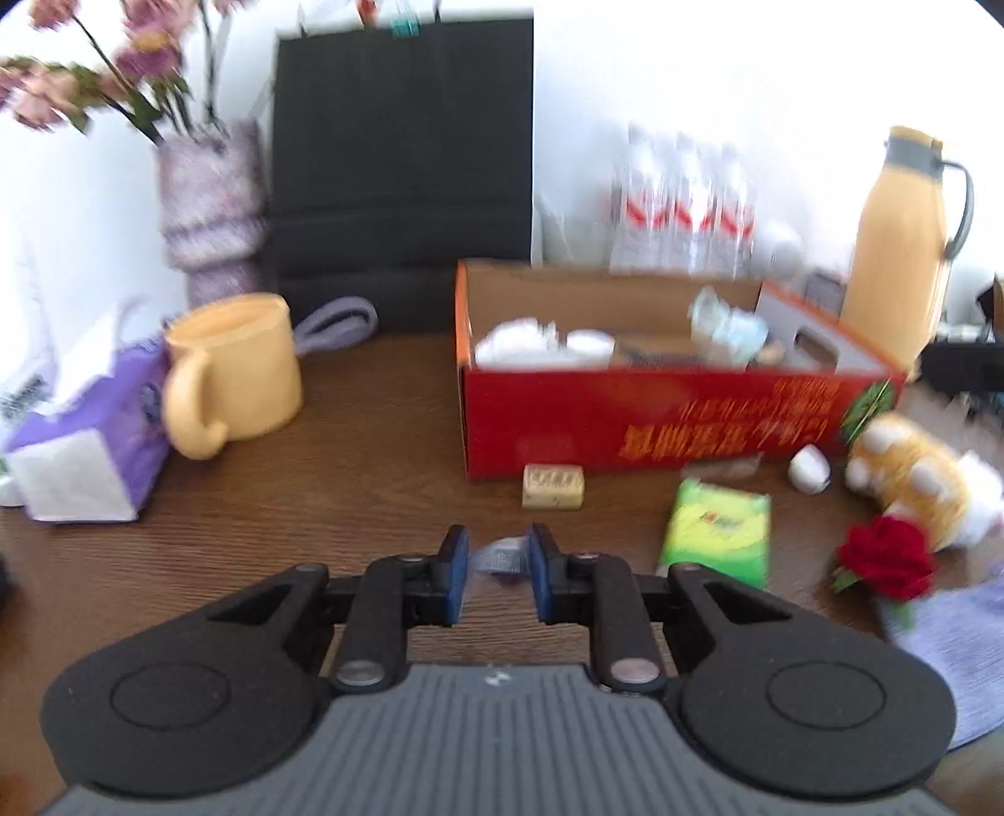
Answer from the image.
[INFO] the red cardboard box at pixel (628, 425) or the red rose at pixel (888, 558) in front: red rose
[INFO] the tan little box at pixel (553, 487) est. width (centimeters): 3.3
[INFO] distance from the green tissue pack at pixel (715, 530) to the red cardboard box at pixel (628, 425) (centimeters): 7.6
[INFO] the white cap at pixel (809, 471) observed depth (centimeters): 25.2
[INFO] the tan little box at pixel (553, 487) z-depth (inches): 9.7
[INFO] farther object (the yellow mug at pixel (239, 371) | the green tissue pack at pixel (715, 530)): yellow mug
